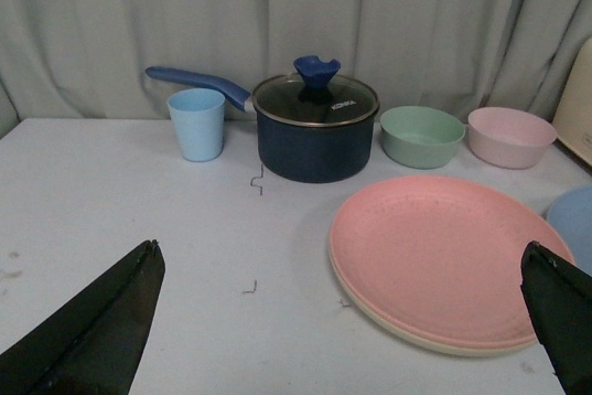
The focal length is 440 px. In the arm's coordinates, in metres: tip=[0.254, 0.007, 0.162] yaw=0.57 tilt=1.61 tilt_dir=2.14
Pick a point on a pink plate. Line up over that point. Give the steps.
Pink plate: at (442, 255)
Where the gripper would land: below the picture
Error right in the picture ≈ 0.151 m
Error up in the picture ≈ 0.268 m
Picture right, in the arm's axes = (cos(yaw), sin(yaw)) = (cos(0.57), sin(0.57)) = (0.842, 0.540)
Picture up, in the arm's axes = (-sin(yaw), cos(yaw)) = (-0.540, 0.842)
Move = error right * picture right + error up * picture up = 0.151 * (0.842, 0.540) + 0.268 * (-0.540, 0.842) = (-0.018, 0.307) m
New position = tip + move = (0.254, 0.007) + (-0.018, 0.307) = (0.236, 0.314) m
Distance to move = sqrt((-0.018)^2 + 0.307^2) = 0.308 m
Lined up before the move (within 0.02 m)? 0.308 >= 0.02, so no
